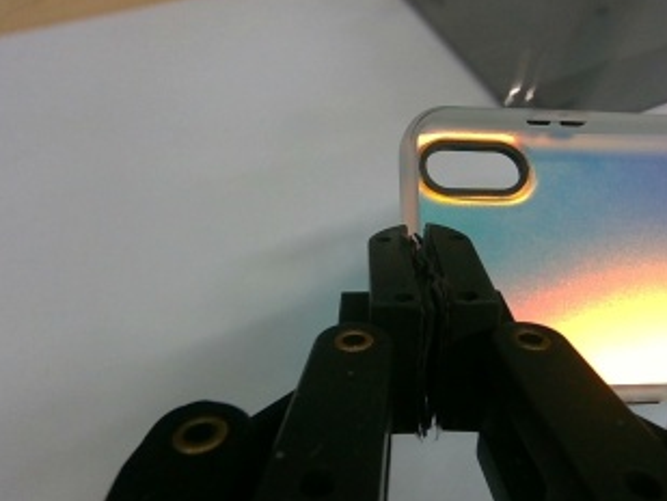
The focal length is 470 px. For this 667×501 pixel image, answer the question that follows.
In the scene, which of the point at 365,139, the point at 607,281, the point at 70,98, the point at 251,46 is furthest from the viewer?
the point at 251,46

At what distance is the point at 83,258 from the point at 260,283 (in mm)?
76

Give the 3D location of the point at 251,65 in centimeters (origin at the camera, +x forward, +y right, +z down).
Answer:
(26.6, -4.6, -10.4)

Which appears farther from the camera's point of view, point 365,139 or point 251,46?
point 251,46

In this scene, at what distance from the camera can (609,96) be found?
0.803 feet

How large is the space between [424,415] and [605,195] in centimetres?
6.3

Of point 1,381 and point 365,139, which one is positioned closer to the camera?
point 1,381

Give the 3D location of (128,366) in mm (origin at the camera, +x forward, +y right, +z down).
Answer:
(177, -75, 42)

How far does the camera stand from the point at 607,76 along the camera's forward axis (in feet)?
0.831

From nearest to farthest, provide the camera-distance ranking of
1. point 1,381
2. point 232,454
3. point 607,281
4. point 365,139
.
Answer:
point 232,454 < point 607,281 < point 1,381 < point 365,139

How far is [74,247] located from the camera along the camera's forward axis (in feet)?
0.674

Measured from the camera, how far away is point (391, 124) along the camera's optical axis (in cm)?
23.8

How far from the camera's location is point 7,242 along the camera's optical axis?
0.208m

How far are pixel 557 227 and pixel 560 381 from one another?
4.9 cm

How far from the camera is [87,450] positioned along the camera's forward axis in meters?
0.162

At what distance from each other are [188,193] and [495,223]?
158mm

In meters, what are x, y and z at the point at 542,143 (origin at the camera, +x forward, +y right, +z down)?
(0.104, 0.048, -0.025)

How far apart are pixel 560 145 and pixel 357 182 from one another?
122mm

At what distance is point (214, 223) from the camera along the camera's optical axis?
20.9 centimetres

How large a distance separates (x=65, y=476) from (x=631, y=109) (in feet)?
0.981

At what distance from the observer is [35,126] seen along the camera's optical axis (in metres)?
0.244

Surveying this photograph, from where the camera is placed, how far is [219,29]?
0.284 metres
